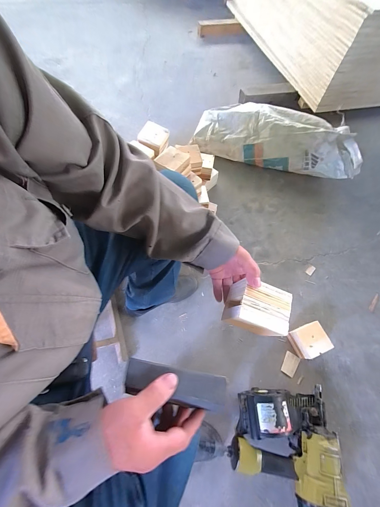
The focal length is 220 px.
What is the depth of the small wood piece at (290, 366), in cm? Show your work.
Edge pixels: (294, 354), (285, 374)
Real size ≈ 7.7 cm
Apparent size = √((294 - 285)² + (374 - 354)²) = 22 px
Distance = focal length × real size / apparent size = 220 × 7.7 / 22 = 77.0 cm
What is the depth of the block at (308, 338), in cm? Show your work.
Edge pixels: (293, 349), (325, 333)
Real size ≈ 12.4 cm
Apparent size = √((325 - 293)² + (349 - 333)²) = 36 px
Distance = focal length × real size / apparent size = 220 × 12.4 / 36 = 75.8 cm
